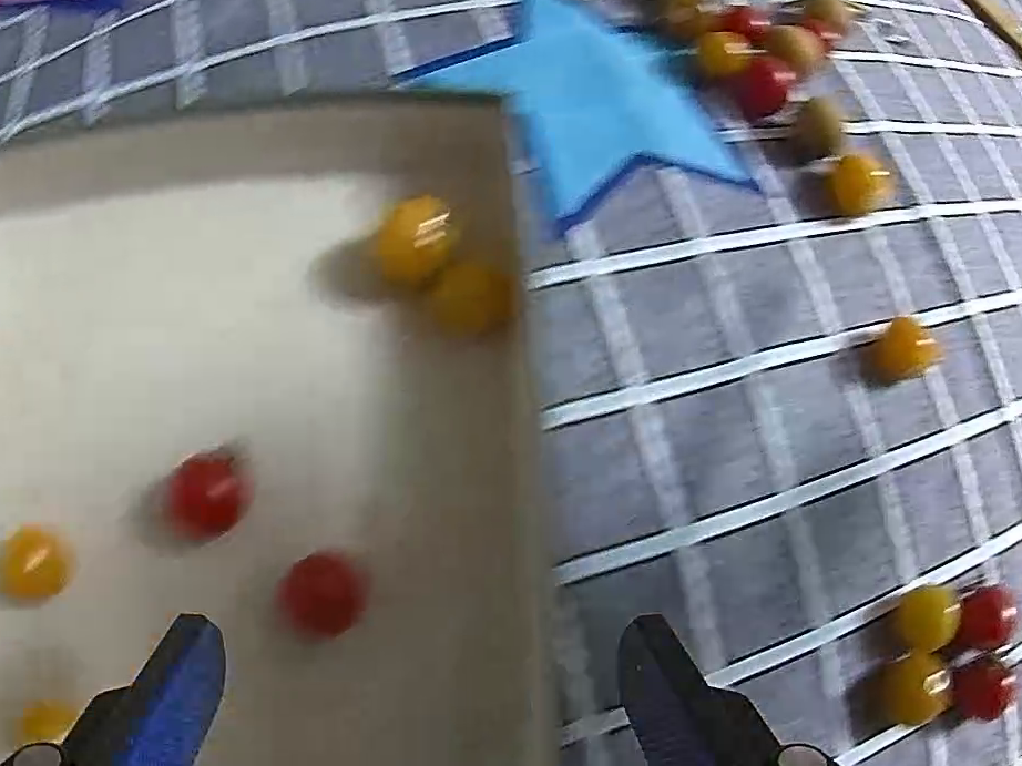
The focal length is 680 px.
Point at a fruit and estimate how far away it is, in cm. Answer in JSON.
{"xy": [416, 236], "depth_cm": 18.4}
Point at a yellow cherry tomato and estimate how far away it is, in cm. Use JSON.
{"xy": [34, 567], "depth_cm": 16.5}
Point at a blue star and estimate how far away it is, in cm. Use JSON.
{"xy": [601, 105], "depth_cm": 22.1}
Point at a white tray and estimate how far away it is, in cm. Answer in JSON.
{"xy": [109, 306], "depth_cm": 20.4}
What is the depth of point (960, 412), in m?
0.191
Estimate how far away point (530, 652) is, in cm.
17.1
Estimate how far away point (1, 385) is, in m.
0.198
